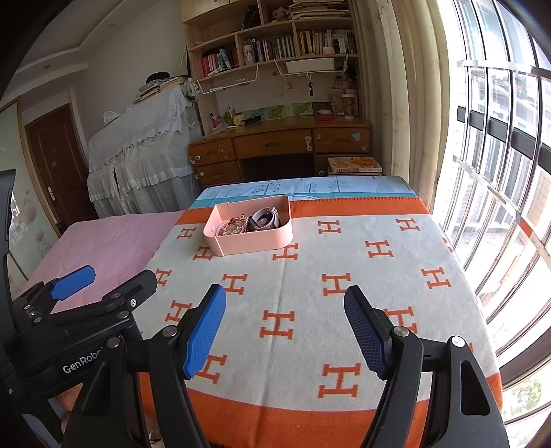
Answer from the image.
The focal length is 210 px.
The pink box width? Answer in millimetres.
192 mm.
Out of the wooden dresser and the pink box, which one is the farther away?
The wooden dresser.
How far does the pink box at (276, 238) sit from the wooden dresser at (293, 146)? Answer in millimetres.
963 mm.
